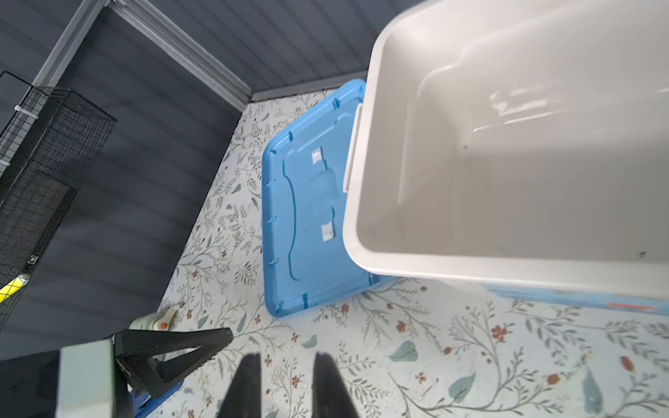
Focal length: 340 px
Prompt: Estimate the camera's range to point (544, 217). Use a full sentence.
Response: Point (544, 217) appears at a camera distance of 36.1 centimetres.

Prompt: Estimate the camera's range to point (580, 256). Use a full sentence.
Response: Point (580, 256) appears at a camera distance of 33.5 centimetres.

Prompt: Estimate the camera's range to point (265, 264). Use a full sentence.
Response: Point (265, 264) appears at a camera distance of 54.7 centimetres.

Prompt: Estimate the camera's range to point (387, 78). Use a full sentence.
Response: Point (387, 78) appears at a camera distance of 32.9 centimetres.

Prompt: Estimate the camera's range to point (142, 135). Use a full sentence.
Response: Point (142, 135) appears at a camera distance of 69.1 centimetres.

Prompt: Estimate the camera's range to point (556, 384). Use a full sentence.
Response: Point (556, 384) appears at a camera distance of 31.7 centimetres.

